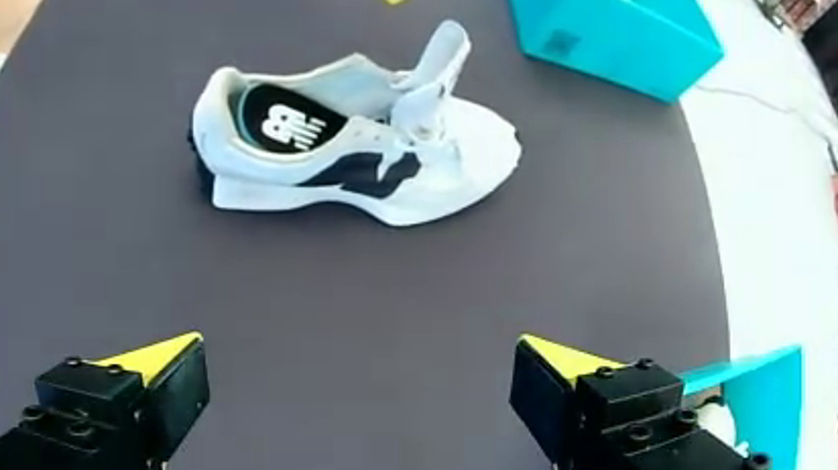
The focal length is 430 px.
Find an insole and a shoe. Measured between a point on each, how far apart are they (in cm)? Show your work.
Insole: at (281, 123), depth ~ 31.7 cm
Shoe: at (354, 133), depth ~ 28.7 cm
Offset across the image ~ 5.7 cm
Depth offset = 31.7 - 28.7 = 3.0 cm
Distance = sqrt(offset across the image**2 + depth offset**2) = sqrt(5.7**2 + 3.0**2) = 6.4 cm
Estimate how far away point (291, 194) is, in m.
0.348
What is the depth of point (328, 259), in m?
0.360
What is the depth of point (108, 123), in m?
0.367
